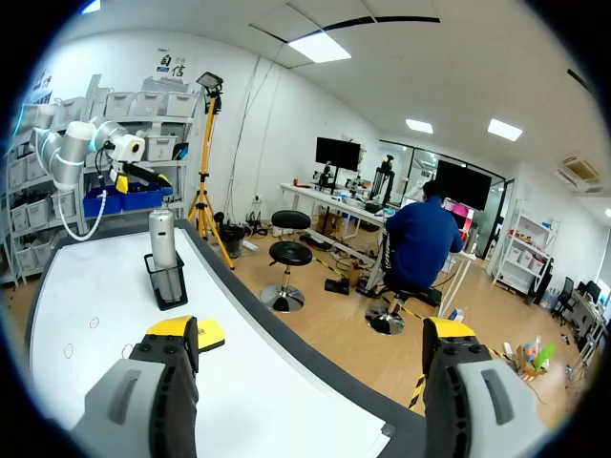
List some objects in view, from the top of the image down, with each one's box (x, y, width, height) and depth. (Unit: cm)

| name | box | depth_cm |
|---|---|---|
| yellow tripod | [187, 78, 48, 192] | 166.4 |
| white storage bin | [166, 92, 31, 25] | 134.6 |
| white storage bin | [147, 135, 30, 26] | 135.7 |
| black monitor | [316, 137, 45, 34] | 235.1 |
| black monitor | [435, 160, 57, 51] | 147.2 |
| black office chair | [260, 210, 52, 103] | 160.3 |
| black office chair | [365, 231, 76, 104] | 151.1 |

